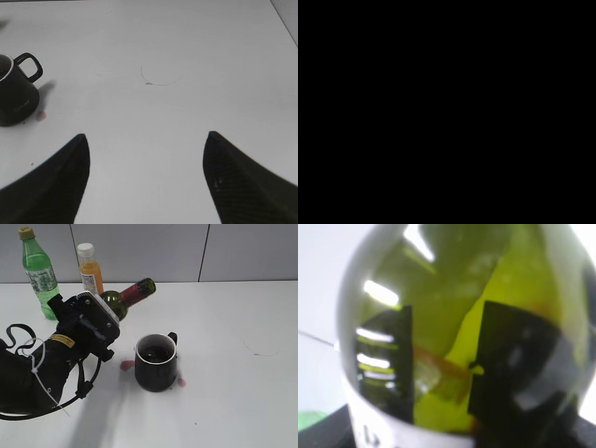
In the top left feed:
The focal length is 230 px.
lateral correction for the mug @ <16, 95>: left
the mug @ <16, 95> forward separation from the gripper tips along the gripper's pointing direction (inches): 9.1
